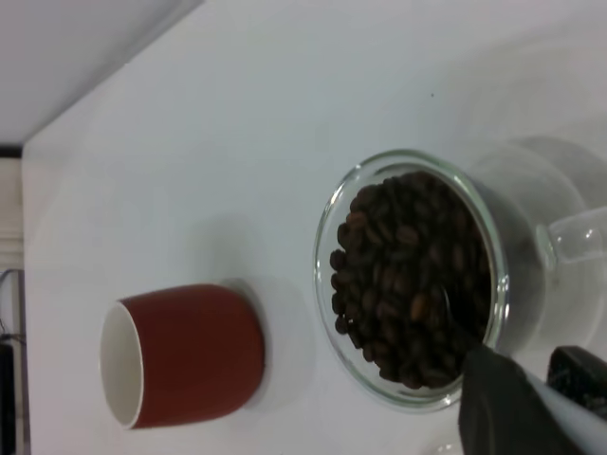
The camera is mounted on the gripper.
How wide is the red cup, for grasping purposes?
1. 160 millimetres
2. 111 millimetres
2.
